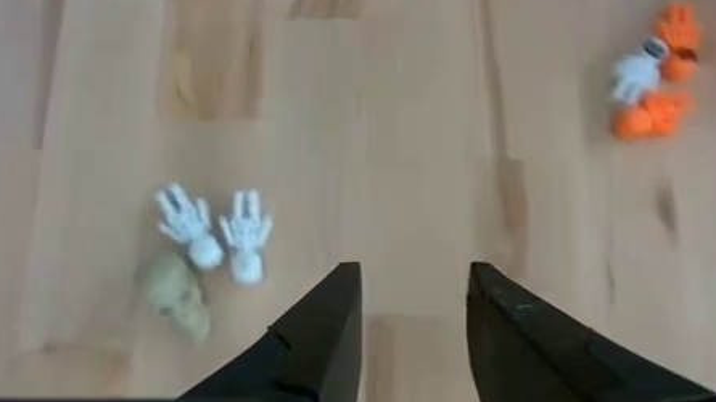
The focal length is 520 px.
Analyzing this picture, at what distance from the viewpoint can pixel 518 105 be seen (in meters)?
0.23

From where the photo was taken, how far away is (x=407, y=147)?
8.62 inches

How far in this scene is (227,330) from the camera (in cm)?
20.0

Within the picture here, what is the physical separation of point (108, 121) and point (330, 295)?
17.0 centimetres

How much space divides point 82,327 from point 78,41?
0.12 m

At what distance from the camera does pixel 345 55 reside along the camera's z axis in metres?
0.23

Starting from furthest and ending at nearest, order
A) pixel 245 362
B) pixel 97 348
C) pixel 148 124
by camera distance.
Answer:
pixel 148 124 → pixel 97 348 → pixel 245 362

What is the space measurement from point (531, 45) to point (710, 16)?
89mm

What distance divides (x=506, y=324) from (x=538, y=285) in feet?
0.45

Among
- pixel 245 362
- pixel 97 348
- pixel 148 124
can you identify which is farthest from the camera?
pixel 148 124

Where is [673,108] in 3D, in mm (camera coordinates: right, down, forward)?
(134, -39, 216)

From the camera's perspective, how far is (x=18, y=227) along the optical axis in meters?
0.21

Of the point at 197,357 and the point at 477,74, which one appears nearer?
the point at 197,357

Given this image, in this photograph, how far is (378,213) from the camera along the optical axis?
8.35 inches

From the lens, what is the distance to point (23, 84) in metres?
0.22

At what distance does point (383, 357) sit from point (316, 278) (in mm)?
40

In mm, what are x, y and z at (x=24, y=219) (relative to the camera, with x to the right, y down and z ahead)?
(-130, 7, 207)

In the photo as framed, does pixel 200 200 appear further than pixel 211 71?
No

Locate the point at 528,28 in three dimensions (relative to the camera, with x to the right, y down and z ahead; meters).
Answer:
(0.077, -0.078, 0.234)

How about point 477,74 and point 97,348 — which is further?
point 477,74

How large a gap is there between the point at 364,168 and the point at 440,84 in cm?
5.0

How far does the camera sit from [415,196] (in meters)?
0.21

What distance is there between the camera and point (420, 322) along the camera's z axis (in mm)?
203
